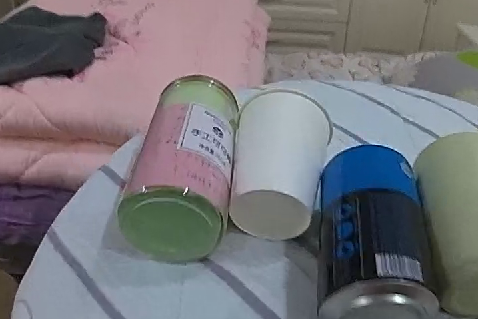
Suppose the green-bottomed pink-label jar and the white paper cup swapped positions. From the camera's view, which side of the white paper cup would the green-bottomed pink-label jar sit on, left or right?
right
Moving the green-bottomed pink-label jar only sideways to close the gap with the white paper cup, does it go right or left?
right
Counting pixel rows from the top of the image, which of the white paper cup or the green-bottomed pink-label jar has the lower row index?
the white paper cup
